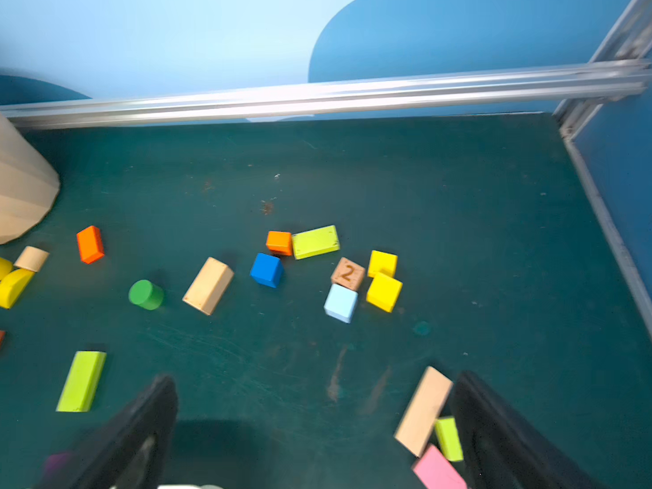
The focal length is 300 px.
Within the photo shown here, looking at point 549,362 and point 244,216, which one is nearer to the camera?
point 549,362

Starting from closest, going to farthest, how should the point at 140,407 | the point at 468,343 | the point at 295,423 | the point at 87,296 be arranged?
1. the point at 140,407
2. the point at 295,423
3. the point at 468,343
4. the point at 87,296

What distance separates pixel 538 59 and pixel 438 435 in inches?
18.92

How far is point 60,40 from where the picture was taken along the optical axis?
40.8cm

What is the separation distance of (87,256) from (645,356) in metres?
0.707

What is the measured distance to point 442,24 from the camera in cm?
39.6

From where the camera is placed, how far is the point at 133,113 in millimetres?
462

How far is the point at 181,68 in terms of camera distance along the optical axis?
1.458 ft

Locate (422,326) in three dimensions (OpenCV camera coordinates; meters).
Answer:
(0.114, 0.090, 0.373)

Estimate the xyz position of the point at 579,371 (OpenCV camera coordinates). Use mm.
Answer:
(270, 126, 348)

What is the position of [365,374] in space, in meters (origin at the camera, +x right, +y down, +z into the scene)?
(0.043, 0.137, 0.353)

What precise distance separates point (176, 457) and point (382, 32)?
21.63 inches

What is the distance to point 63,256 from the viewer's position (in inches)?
17.32

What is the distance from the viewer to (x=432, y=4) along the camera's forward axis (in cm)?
37.7

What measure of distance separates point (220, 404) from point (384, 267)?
0.808 feet

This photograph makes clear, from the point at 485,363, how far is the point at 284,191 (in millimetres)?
337

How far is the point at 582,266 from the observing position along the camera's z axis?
39.6cm

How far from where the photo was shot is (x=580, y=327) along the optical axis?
0.366m

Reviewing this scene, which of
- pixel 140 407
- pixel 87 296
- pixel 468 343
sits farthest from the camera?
pixel 87 296

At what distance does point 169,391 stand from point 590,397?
414 millimetres

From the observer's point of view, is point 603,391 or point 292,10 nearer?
point 603,391

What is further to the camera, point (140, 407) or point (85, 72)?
point (85, 72)

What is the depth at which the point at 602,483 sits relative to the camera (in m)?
0.309
